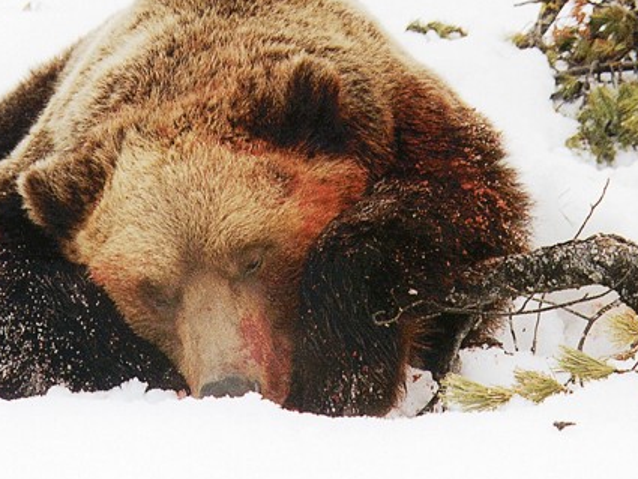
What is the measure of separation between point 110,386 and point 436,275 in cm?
122

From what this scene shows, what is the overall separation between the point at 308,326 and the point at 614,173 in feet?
6.75

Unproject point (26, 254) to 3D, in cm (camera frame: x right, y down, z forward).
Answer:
(-109, 5, 328)

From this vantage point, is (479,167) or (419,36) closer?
(479,167)

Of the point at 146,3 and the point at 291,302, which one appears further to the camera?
the point at 146,3

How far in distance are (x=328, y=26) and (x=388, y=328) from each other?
4.67 ft

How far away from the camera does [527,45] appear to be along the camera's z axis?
5673 millimetres

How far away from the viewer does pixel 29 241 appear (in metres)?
3.31

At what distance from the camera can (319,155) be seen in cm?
308

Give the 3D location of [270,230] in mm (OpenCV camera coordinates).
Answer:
(-156, -29, 2933)

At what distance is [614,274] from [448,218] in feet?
1.87

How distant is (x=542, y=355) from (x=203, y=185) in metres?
1.39

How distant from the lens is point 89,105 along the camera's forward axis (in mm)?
3540

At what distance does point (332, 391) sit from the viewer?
2940 millimetres

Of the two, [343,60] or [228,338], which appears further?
[343,60]

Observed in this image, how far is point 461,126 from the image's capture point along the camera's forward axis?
3382mm

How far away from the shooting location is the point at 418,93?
11.3 ft

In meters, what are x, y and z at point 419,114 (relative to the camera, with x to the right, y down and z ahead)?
(0.36, -0.45, 3.33)

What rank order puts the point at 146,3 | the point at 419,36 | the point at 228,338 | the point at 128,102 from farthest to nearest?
the point at 419,36 > the point at 146,3 > the point at 128,102 > the point at 228,338

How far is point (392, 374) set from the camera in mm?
2909

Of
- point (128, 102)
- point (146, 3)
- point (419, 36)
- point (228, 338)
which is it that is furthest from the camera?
point (419, 36)

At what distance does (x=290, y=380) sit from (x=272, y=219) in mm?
536

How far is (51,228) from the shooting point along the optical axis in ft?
10.4
